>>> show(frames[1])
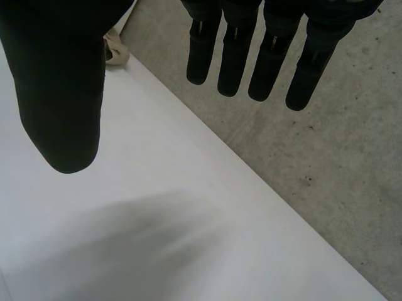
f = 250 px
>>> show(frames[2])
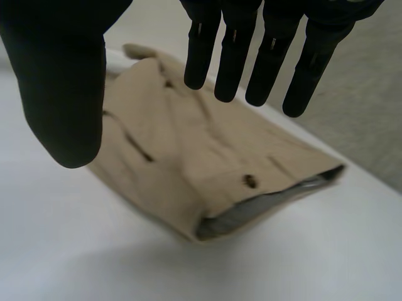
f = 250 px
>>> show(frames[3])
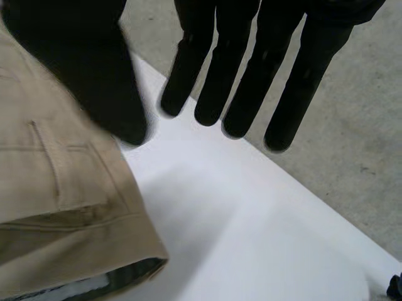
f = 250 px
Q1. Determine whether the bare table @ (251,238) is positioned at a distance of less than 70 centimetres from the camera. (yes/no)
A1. Yes.

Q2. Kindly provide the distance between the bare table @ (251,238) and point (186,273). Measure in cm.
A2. About 10.7 centimetres.

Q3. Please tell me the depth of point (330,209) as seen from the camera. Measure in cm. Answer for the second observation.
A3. About 33.1 centimetres.

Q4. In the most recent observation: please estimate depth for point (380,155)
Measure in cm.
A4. About 48.9 centimetres.

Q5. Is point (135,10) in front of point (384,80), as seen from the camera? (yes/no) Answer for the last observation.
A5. No.

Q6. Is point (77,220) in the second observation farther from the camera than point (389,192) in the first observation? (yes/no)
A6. No.

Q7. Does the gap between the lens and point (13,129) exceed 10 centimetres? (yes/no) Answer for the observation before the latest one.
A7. Yes.

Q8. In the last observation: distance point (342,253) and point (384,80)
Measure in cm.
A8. About 32.9 centimetres.

